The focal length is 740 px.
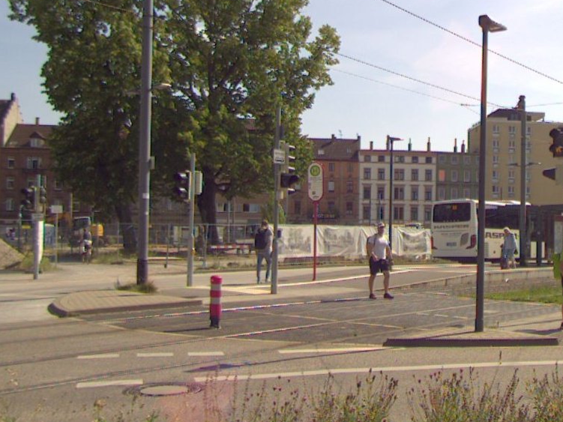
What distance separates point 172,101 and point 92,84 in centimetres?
585

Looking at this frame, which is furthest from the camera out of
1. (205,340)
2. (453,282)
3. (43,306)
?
(453,282)

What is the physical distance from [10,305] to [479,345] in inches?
361

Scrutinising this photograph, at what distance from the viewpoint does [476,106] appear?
35.5 feet

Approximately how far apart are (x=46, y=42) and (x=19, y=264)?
22770 millimetres

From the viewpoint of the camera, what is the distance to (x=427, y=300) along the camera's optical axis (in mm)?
15923

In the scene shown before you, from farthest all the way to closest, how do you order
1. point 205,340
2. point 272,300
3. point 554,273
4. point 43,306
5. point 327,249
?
point 327,249 → point 272,300 → point 43,306 → point 554,273 → point 205,340

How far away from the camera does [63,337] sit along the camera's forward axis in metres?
10.5

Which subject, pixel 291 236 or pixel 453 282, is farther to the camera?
pixel 291 236

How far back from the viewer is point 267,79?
167 feet

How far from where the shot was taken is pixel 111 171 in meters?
47.4

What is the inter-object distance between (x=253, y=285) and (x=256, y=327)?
296 inches

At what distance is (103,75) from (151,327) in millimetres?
34678

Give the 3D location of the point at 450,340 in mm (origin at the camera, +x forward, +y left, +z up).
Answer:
(10218, -2403, -1759)

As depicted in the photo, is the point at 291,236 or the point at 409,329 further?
the point at 291,236

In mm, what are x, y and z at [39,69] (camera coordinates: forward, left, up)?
(51221, 15886, 9020)

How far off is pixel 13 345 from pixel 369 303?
7595mm

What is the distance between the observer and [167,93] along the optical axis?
48.7m

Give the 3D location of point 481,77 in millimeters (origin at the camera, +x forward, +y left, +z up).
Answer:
(10994, -3053, 1953)

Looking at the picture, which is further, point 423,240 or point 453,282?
point 423,240

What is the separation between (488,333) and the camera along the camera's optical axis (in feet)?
33.8

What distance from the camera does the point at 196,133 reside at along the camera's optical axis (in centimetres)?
4569

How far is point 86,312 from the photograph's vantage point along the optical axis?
13.5 m
